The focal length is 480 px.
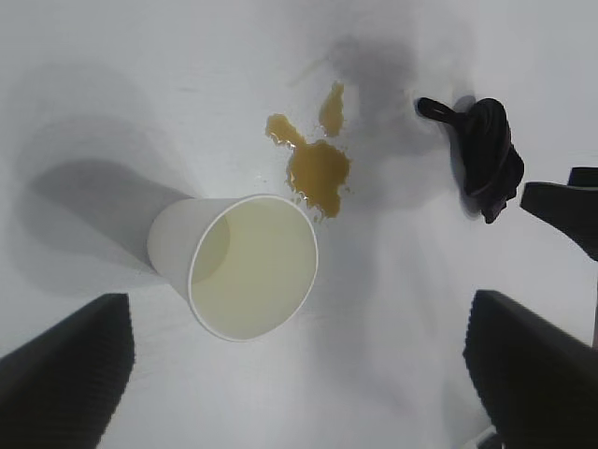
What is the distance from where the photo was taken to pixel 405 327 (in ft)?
1.342

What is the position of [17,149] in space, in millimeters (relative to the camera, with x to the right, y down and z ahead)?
(-131, -29, 222)

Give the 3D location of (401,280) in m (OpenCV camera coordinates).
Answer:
(0.079, 0.056, 0.397)

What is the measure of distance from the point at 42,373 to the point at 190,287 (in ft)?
0.356

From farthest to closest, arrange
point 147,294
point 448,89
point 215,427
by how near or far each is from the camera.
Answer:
point 448,89 > point 215,427 > point 147,294

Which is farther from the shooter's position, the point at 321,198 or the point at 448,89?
the point at 448,89

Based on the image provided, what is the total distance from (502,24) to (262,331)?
0.356 m

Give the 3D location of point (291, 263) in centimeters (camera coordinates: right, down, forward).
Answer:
(-0.7, 2.7, 24.8)

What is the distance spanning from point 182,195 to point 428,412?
1.041 feet

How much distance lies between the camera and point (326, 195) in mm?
337

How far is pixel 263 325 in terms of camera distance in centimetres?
23.0

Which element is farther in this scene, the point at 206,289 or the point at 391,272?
the point at 391,272

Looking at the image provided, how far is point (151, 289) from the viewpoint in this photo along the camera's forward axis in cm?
27.0

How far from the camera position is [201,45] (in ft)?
0.884

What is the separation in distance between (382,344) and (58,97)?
29.2 centimetres

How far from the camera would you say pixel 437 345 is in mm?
440

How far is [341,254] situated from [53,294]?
189 mm

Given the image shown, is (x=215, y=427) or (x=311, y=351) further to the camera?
(x=311, y=351)

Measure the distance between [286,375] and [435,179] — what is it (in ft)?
0.648

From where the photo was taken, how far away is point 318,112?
12.73 inches

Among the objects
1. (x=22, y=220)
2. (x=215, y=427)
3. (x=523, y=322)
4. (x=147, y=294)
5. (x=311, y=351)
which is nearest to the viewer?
(x=523, y=322)

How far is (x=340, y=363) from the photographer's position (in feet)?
1.207

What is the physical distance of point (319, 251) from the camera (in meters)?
0.341
